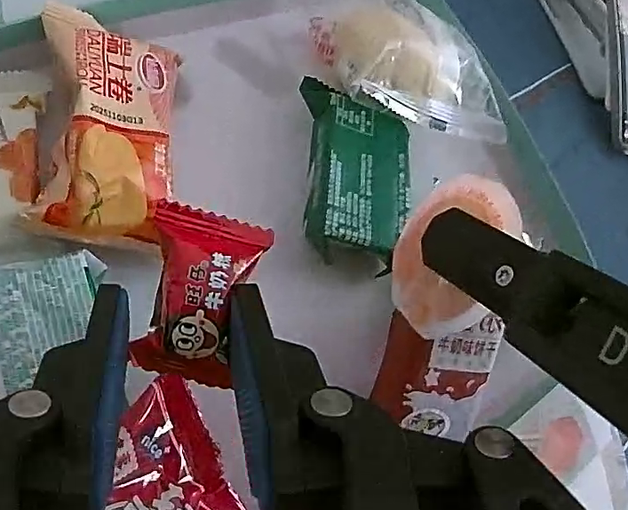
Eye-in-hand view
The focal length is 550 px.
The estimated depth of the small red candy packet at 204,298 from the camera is 12.3 centimetres.
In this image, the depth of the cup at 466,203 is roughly 16.2 centimetres.
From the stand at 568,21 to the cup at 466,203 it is 31.7 centimetres.
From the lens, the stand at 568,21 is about 37.9 centimetres away.
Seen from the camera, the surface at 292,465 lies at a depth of 7.5 centimetres.
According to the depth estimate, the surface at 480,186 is 16.5 centimetres from the camera.
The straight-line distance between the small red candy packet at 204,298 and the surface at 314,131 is 13.8 centimetres.
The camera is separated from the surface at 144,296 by 20.3 centimetres.
